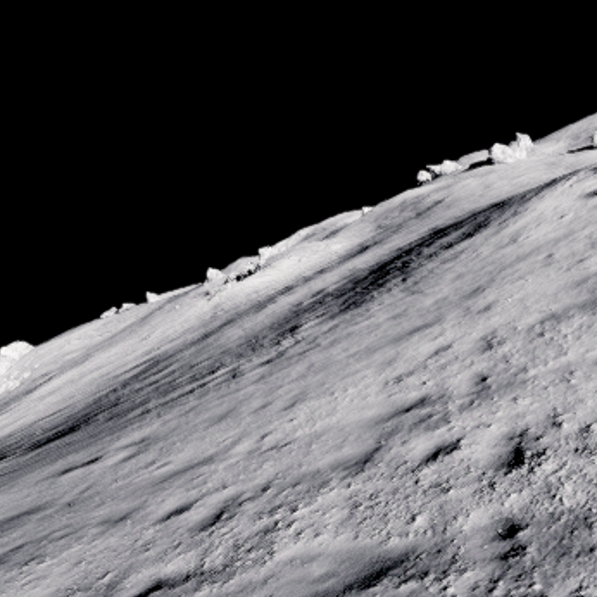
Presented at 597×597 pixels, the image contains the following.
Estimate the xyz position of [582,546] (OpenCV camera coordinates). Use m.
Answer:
(2.45, 2.14, 4.40)

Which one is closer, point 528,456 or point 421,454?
point 528,456

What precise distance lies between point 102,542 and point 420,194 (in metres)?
63.2

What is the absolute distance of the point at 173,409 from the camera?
16.1 m

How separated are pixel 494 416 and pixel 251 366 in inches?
429

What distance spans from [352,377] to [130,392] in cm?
1758

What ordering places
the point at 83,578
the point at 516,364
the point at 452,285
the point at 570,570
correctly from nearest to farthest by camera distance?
1. the point at 570,570
2. the point at 83,578
3. the point at 516,364
4. the point at 452,285

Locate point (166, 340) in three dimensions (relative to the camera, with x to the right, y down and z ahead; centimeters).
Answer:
(-949, 332, 4119)

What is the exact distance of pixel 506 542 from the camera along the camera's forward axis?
4.83 meters

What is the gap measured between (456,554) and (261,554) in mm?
2370

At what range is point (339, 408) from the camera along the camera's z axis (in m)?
10.1

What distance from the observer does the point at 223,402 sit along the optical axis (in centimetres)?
1401

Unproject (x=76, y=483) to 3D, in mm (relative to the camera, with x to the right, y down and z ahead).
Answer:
(-4810, 4121, 12198)

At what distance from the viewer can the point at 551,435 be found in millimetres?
6425

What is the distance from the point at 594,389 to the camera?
7.17 metres

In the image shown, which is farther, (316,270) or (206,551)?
(316,270)

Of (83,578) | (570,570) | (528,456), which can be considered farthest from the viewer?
(83,578)

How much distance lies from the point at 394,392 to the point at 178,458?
4572 millimetres

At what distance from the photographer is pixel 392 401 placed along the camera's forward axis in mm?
9480

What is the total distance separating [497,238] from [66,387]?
1286 inches

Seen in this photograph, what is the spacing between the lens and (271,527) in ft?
22.0

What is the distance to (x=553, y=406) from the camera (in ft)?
23.3

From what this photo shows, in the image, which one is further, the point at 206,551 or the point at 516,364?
the point at 516,364
